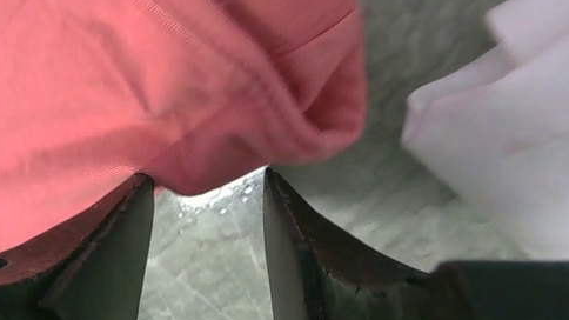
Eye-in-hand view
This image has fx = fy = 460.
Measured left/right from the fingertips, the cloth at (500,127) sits 61 millimeters right.
